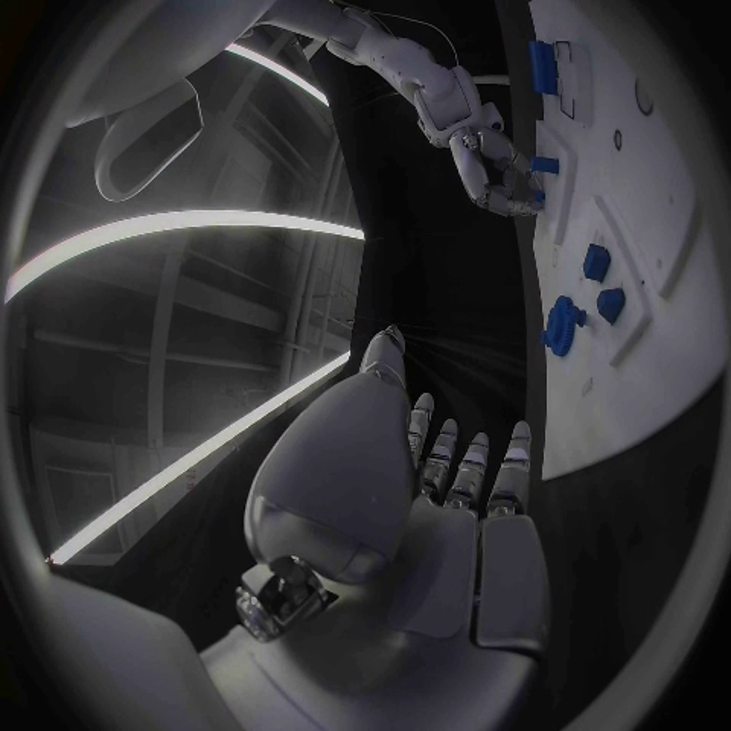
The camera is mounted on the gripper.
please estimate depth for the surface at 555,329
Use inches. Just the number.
6

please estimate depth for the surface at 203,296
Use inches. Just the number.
57

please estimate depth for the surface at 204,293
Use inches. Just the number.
57

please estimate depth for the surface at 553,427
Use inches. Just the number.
6

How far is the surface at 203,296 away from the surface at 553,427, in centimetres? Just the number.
215

